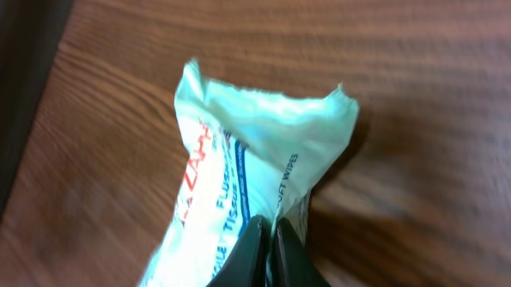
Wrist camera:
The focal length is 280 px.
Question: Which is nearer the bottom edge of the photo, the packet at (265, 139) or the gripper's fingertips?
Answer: The gripper's fingertips are closer to the bottom edge than the packet at (265, 139).

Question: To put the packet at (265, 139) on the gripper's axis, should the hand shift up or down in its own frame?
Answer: Shift up.

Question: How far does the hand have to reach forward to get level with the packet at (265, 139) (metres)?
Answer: Around 0.032 m forward.

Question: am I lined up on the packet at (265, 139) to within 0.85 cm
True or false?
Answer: false

